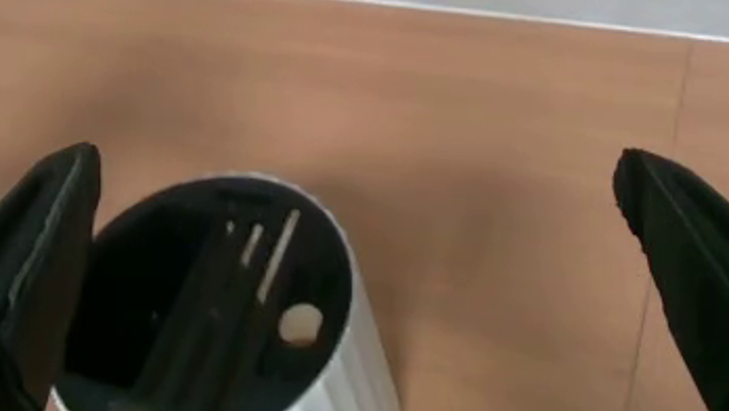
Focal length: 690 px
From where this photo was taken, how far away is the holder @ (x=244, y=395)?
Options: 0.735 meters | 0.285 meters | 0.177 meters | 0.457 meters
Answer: 0.285 meters
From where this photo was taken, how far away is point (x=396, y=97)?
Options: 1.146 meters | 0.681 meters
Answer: 0.681 meters
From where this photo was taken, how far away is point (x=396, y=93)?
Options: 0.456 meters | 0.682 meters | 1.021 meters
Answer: 0.682 meters
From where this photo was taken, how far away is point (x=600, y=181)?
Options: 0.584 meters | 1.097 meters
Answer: 0.584 meters
